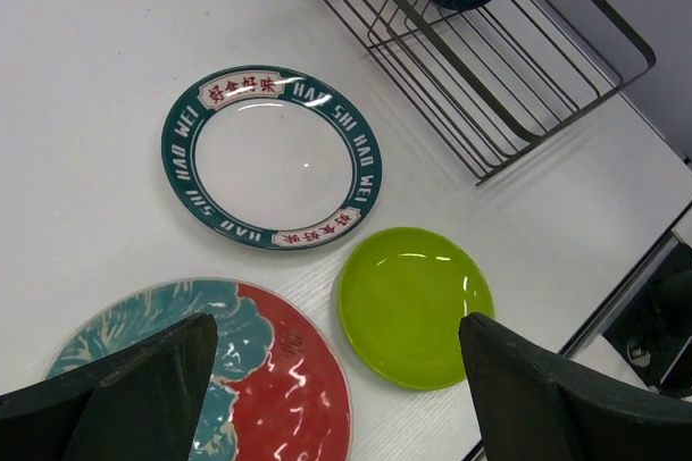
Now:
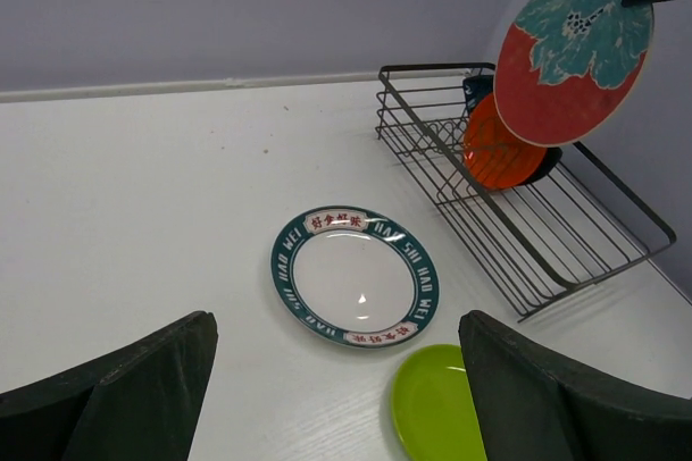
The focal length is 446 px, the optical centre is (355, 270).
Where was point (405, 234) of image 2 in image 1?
[332, 94]
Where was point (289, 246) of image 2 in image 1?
[184, 133]
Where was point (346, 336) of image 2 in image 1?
[274, 239]
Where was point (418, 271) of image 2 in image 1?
[355, 141]
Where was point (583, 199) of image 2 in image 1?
[544, 20]
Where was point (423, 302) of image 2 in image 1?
[364, 180]
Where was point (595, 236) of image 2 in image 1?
[559, 67]
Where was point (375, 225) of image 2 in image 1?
[293, 87]
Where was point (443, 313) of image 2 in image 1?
[388, 188]
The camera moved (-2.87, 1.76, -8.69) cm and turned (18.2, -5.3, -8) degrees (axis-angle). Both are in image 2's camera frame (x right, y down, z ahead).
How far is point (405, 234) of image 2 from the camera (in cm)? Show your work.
Same point in image 1: (332, 94)
Lens distortion: small
Without the rotation = (332, 94) rotated by (-18.2, 5.3, 8) degrees = (387, 245)
Disparity in x = 387 - 405 = -18 px
Pixels from centre = 387 - 355 = 32 px
Depth = (focal length × move right - pixels from centre × move ahead) / disparity = (446 × (-2.87) - 32 × (-8.69)) / (-18) = (-1280.02 - (-278.08)) / (-18) = -1001.94 / (-18) = 55.7 cm
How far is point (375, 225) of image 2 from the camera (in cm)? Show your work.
Same point in image 1: (293, 87)
Lens distortion: small
Without the rotation = (293, 87) rotated by (-18.2, 5.3, 8) degrees = (352, 235)
Disparity in x = 352 - 375 = -23 px
Pixels from centre = 352 - 355 = -3 px
Depth = (focal length × move right - pixels from centre × move ahead) / disparity = (446 × (-2.87) - (-3) × (-8.69)) / (-23) = (-1280.02 - 26.07) / (-23) = -1306.09 / (-23) = 56.8 cm
